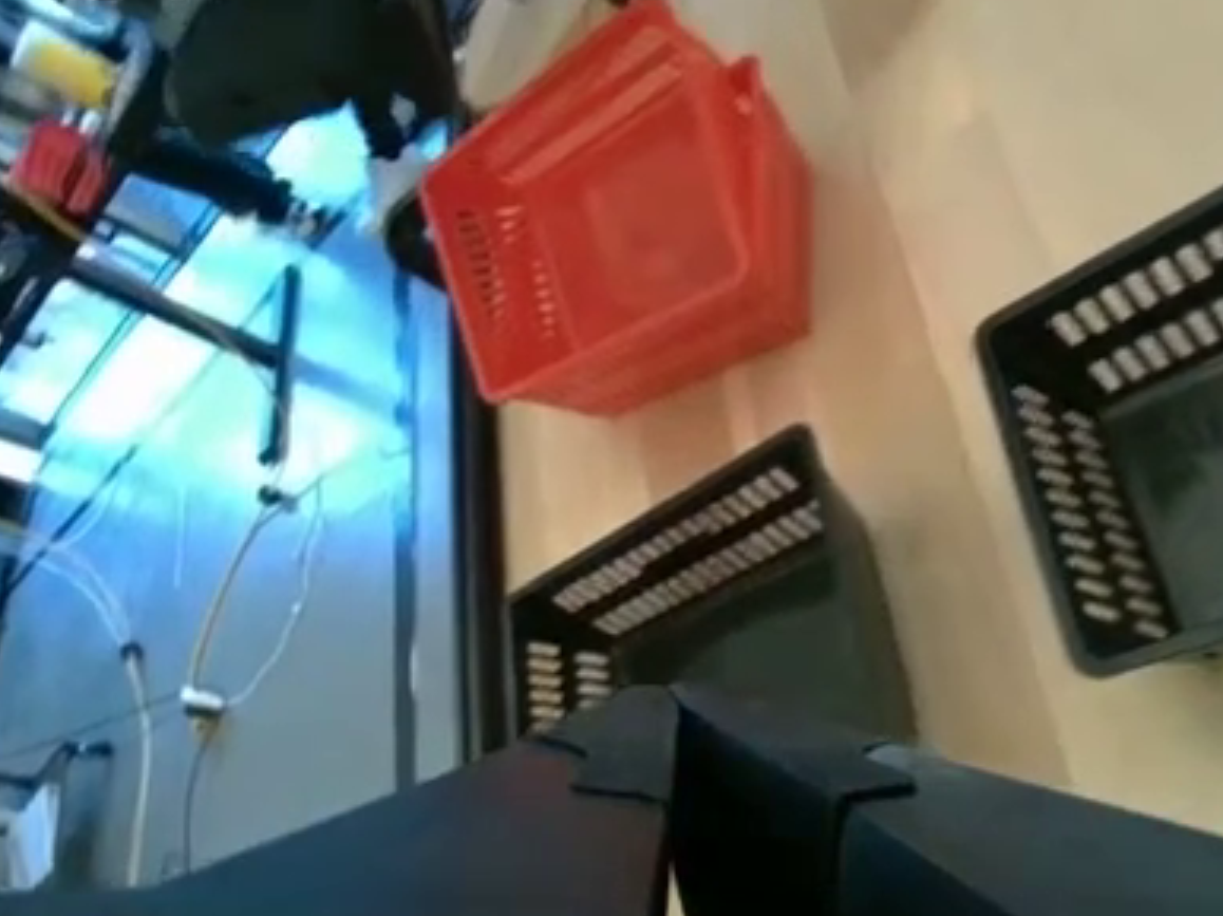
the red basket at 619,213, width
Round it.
6 inches
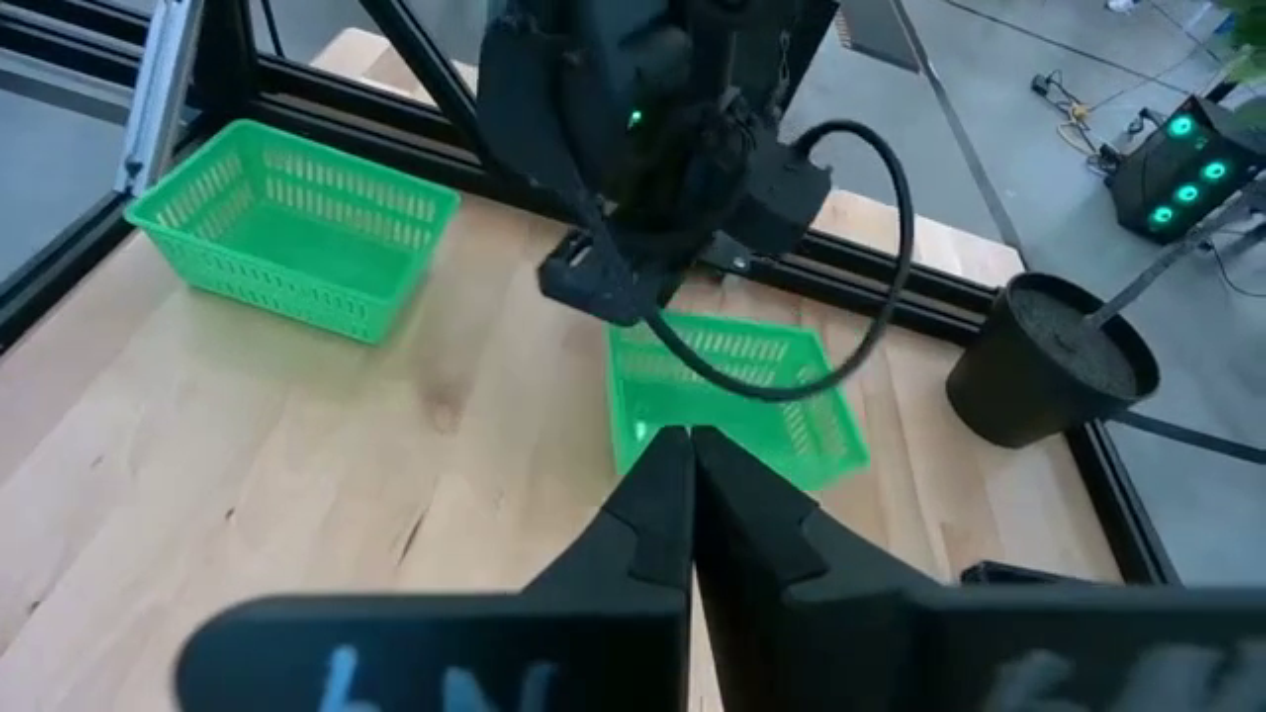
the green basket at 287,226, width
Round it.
6 inches
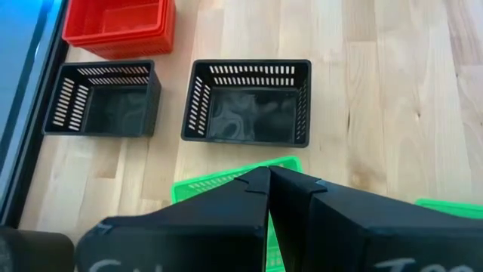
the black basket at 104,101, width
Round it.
4 inches
